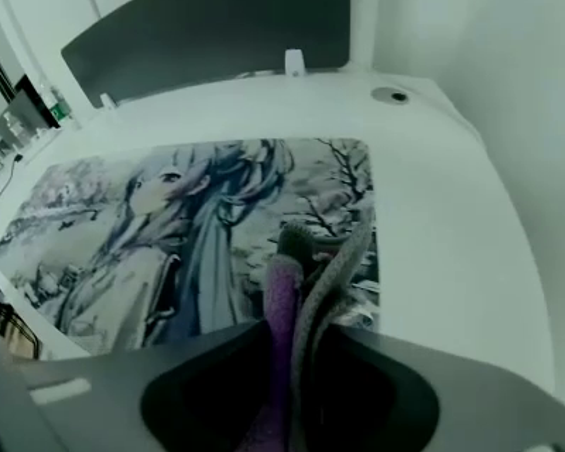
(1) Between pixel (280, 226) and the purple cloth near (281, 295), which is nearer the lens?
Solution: the purple cloth near (281, 295)
